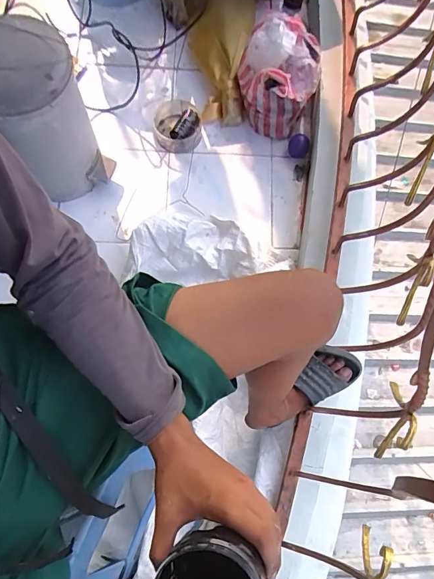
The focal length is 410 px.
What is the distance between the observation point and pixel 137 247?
1057mm

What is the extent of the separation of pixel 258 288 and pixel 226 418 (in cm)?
60.8

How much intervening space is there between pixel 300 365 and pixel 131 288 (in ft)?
0.896

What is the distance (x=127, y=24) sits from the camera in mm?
1496

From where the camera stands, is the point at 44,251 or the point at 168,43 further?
the point at 168,43

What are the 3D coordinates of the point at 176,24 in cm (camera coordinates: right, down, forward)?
(-12.2, -78.5, 148.9)

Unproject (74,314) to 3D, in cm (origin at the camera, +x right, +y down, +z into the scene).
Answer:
(-13.5, 3.0, 39.5)

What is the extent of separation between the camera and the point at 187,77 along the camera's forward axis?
142.5 centimetres

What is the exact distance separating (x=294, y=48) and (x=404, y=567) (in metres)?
2.036

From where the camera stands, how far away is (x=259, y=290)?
0.462 meters

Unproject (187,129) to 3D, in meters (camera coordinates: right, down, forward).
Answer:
(-0.081, -0.429, 1.303)

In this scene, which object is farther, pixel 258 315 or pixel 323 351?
pixel 323 351

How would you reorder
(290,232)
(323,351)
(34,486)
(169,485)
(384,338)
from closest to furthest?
(169,485), (34,486), (323,351), (290,232), (384,338)

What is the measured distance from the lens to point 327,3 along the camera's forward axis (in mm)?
1401

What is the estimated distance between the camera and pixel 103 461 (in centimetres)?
44.7

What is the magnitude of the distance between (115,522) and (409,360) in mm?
1696

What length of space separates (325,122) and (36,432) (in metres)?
1.116

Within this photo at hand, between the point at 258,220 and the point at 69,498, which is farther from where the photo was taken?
the point at 258,220

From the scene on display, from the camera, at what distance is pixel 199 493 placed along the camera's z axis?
0.336 meters

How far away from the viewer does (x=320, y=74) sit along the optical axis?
1.190 metres

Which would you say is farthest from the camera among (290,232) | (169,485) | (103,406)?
(290,232)

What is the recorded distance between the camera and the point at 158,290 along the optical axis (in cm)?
48.1

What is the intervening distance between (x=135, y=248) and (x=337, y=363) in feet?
1.852
